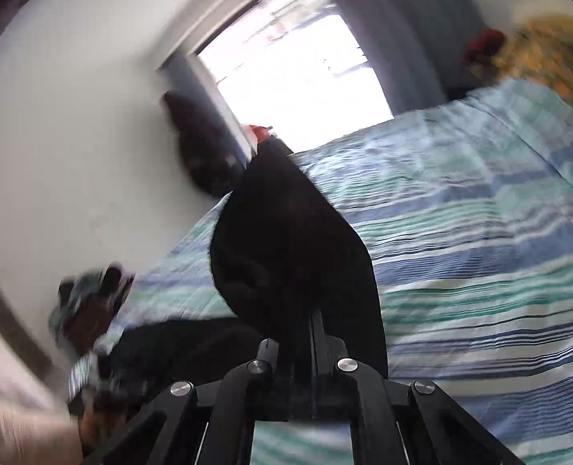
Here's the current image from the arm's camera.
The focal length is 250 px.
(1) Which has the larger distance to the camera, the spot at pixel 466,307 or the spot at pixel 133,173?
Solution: The spot at pixel 133,173
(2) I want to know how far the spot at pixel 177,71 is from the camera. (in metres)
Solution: Approx. 2.76 m
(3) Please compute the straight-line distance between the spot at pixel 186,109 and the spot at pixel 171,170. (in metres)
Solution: Approx. 0.79 m
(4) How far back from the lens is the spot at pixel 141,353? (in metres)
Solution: Approx. 0.49 m
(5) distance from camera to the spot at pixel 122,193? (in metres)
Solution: Approx. 2.21 m
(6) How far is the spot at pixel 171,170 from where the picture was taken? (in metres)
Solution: Approx. 2.78 m
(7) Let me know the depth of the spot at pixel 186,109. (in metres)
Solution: Approx. 2.65 m
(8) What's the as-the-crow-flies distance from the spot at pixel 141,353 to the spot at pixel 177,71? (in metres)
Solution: Approx. 3.68 m
